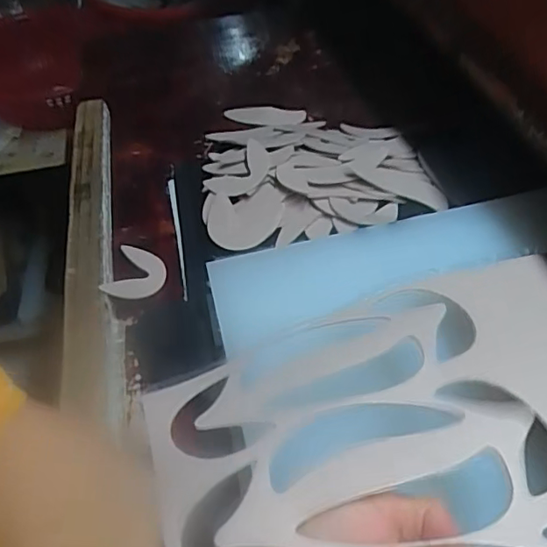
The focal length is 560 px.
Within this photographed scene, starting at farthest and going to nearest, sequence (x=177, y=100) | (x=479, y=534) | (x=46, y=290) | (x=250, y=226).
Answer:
(x=46, y=290) > (x=177, y=100) > (x=250, y=226) > (x=479, y=534)

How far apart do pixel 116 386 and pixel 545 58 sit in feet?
1.303

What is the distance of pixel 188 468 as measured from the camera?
0.925ft

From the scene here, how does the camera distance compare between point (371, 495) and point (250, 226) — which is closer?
point (371, 495)

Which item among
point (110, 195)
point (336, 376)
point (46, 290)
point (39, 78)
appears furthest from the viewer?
point (46, 290)

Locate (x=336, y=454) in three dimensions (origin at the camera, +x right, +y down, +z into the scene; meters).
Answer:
(0.030, 0.086, 0.267)

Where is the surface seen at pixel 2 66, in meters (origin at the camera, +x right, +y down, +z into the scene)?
(-0.563, -0.430, 1.153)

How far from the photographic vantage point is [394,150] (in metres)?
0.573

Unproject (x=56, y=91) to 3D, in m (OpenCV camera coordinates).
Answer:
(-0.394, -0.330, 1.009)

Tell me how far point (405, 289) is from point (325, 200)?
0.559 feet

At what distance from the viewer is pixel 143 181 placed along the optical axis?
59.4cm

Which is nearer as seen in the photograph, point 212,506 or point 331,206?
point 212,506

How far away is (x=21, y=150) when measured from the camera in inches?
40.00

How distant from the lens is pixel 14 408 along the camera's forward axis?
30.8 cm

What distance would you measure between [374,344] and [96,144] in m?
0.420

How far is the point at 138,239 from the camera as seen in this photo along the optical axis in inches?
20.84

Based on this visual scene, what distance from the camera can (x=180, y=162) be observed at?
615 millimetres

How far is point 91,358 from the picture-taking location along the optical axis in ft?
1.404

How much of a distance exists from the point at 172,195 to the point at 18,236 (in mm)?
910

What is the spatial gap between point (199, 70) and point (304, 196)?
0.317 meters

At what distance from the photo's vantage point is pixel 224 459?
28.1cm

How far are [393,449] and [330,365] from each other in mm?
71
